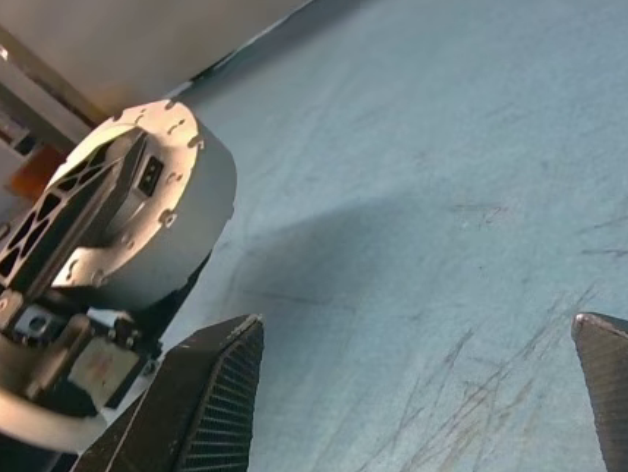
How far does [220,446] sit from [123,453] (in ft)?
0.045

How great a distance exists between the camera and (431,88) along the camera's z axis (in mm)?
318

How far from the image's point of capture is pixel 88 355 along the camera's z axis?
20.4 cm

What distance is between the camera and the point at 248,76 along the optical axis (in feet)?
1.988

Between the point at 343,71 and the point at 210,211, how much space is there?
25.7cm

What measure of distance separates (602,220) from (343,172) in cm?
16.8

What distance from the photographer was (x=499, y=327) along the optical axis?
7.00 inches

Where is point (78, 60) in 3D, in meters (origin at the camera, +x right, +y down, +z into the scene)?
(-0.354, -0.263, 0.910)

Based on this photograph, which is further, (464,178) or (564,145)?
(464,178)

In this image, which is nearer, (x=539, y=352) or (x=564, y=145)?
(x=539, y=352)

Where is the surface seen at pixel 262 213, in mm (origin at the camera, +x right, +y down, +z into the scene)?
(-31, -13, 364)

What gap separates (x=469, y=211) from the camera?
0.227 meters

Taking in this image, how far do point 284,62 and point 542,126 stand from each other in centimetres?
36.0

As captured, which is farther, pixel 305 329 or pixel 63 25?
pixel 63 25

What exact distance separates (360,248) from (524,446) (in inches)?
5.13

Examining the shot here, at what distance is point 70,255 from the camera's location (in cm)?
19.8

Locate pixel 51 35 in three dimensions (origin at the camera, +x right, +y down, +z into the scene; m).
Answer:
(-0.382, -0.292, 0.888)

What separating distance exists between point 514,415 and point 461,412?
0.056 ft

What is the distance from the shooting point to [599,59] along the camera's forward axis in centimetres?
23.2

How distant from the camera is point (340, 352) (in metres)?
0.224

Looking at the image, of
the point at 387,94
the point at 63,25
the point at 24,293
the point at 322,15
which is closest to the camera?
the point at 24,293

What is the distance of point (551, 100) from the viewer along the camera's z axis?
237 mm

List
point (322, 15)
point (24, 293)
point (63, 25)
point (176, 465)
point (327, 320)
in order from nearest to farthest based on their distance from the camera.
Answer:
point (176, 465)
point (24, 293)
point (327, 320)
point (322, 15)
point (63, 25)
